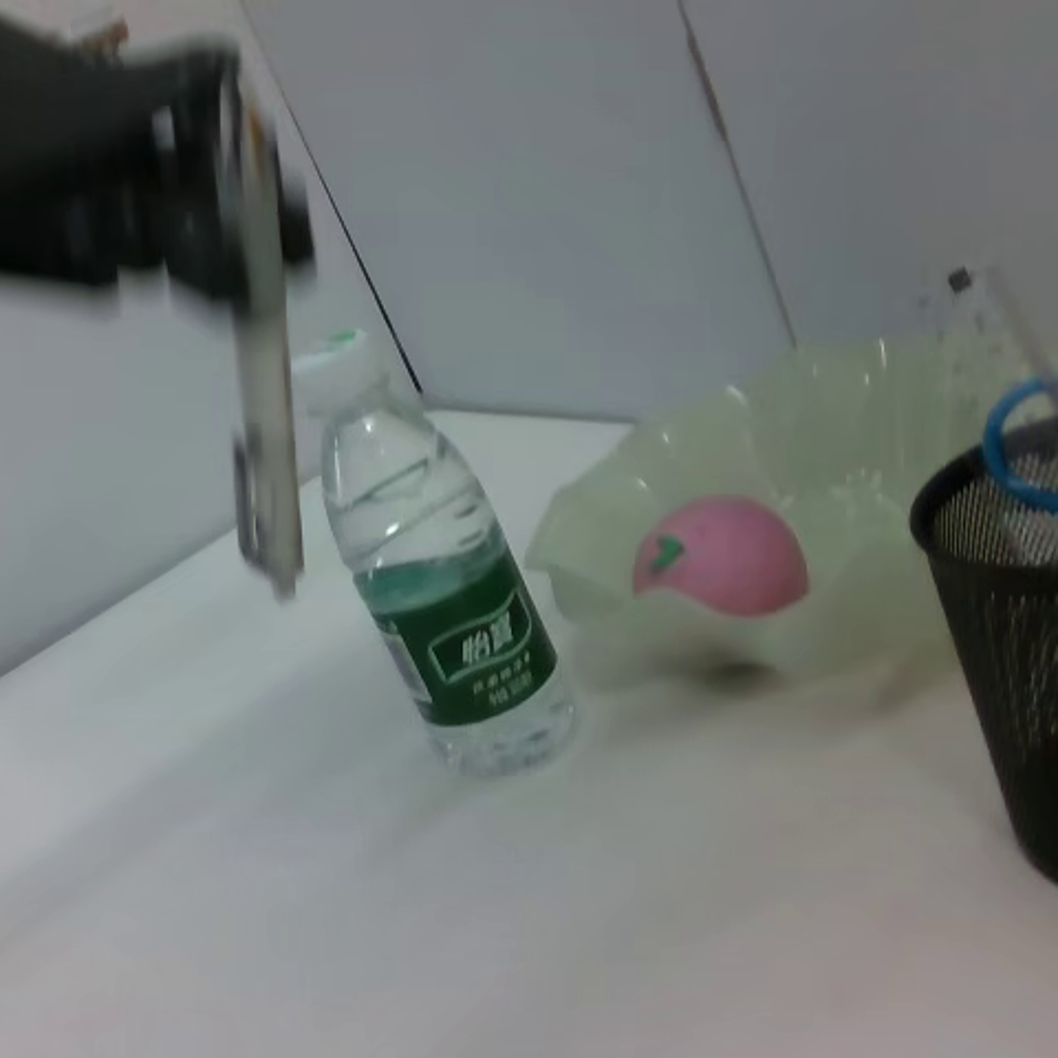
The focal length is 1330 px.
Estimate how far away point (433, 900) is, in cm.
47.7
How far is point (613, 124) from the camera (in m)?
0.68
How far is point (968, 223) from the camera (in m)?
0.54
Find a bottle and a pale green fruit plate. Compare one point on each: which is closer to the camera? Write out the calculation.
Bottle: at (424, 549), depth ≈ 48.7 cm
Pale green fruit plate: at (834, 439), depth ≈ 59.8 cm
Compare the depths: 48.7 < 59.8
Answer: bottle
